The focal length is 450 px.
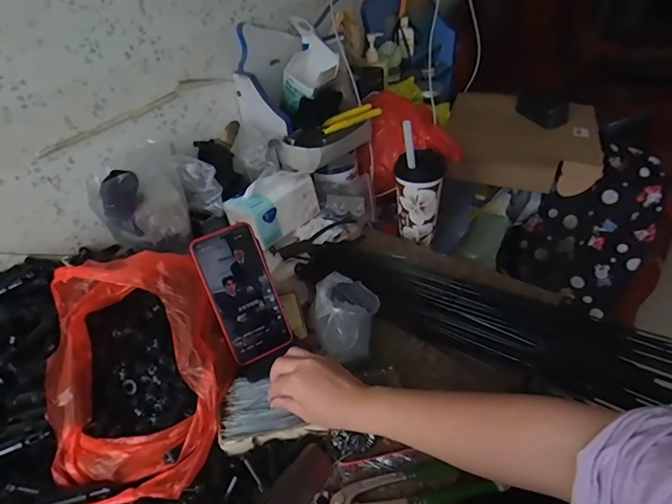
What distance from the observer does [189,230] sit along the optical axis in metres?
0.755

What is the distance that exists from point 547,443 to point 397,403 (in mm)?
129

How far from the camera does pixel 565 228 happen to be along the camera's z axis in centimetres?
128.1

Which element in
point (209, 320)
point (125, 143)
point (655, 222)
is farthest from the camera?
point (655, 222)

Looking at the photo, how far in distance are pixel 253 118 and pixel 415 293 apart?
0.498 meters

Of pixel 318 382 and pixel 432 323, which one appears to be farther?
pixel 432 323

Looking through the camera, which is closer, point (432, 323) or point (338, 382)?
point (338, 382)

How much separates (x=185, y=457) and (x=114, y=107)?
21.60 inches

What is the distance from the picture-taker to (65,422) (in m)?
0.472

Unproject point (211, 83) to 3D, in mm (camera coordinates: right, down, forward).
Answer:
(-238, -320, 846)

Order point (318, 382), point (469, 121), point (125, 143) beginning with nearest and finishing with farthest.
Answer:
point (318, 382) → point (125, 143) → point (469, 121)

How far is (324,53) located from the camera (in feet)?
2.994

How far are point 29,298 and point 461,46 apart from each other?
3.860 feet

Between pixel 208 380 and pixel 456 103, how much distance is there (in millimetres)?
936

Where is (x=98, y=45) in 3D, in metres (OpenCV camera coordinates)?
(-0.358, -0.311, 0.666)

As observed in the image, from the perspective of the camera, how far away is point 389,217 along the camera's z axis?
0.948 meters

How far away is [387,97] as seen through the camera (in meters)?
0.937

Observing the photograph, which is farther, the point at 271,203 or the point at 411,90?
the point at 411,90

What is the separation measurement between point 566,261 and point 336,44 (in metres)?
0.910

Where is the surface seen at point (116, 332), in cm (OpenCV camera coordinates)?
(-27.5, 10.1, 55.3)

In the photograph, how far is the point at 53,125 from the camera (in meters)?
0.659

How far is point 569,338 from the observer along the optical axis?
0.587m

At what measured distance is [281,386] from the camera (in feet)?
1.545
